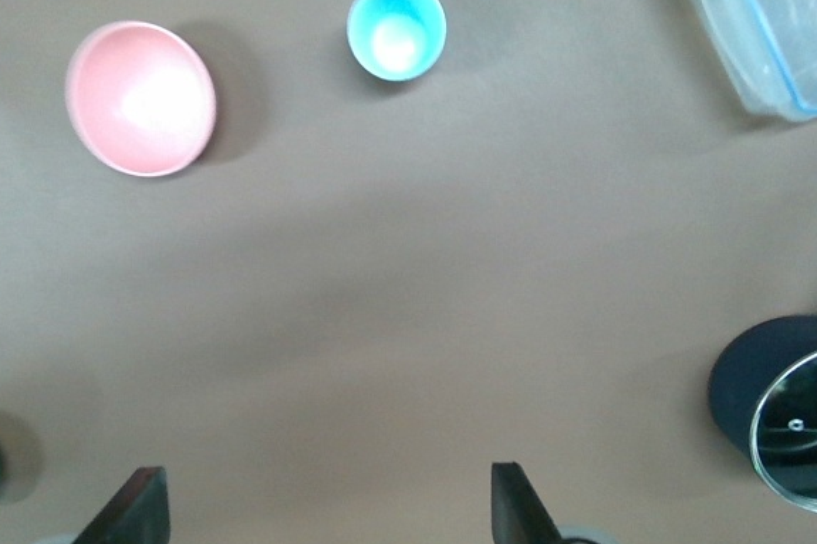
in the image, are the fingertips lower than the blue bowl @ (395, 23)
Yes.
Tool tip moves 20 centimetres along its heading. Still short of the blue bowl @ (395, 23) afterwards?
Yes.
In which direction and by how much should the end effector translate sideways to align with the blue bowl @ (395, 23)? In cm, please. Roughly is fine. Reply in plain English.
The horizontal offset in the image from the tool tip to the blue bowl @ (395, 23) is 4 centimetres right.
